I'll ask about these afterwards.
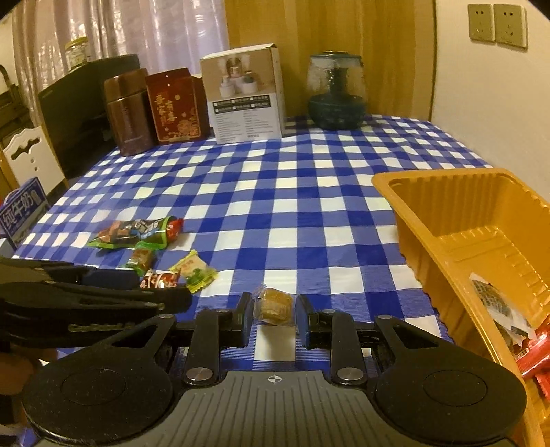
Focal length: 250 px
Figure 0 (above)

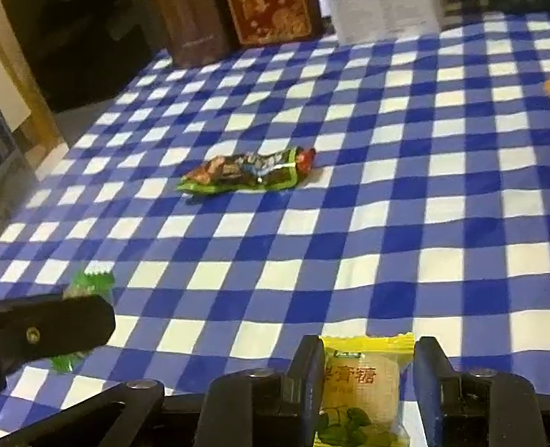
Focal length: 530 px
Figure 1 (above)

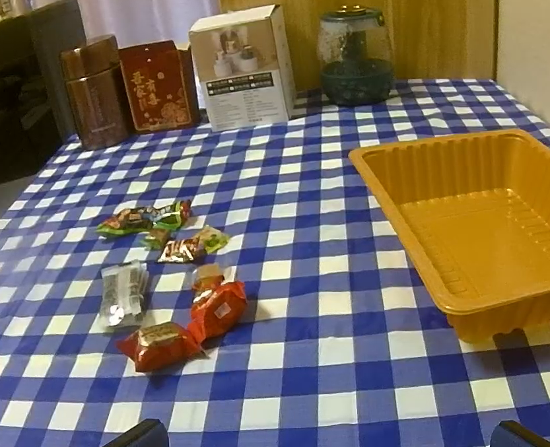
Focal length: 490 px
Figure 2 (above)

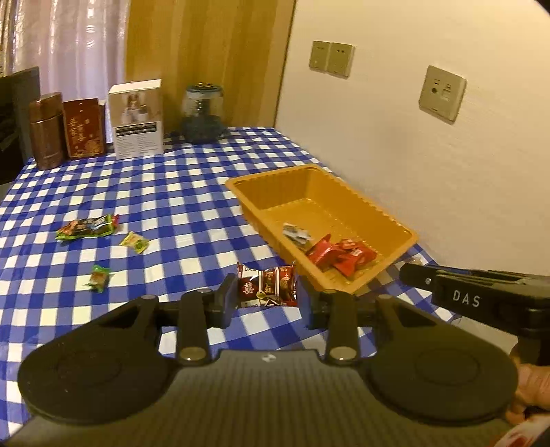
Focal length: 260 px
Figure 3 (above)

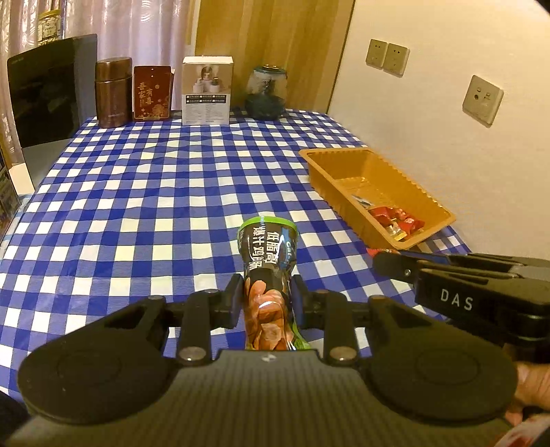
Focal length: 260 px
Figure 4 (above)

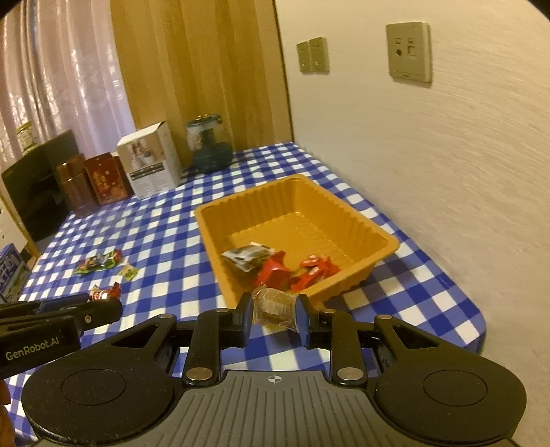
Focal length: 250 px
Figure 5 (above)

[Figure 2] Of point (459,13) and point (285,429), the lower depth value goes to point (285,429).
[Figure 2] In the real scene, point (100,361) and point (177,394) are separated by 9 centimetres, point to point.
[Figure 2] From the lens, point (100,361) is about 40 centimetres away.
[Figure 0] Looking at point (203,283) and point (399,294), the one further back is point (203,283).
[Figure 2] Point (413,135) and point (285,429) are 49 centimetres apart.
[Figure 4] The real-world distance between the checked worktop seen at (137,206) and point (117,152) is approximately 21 centimetres.
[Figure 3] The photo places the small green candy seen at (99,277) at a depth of 28 centimetres.
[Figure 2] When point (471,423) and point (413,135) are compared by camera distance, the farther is point (413,135).
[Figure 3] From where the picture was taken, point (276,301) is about 14 centimetres away.
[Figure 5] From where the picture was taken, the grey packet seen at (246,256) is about 33 centimetres away.
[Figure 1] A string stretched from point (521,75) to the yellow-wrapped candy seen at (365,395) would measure 44 centimetres.
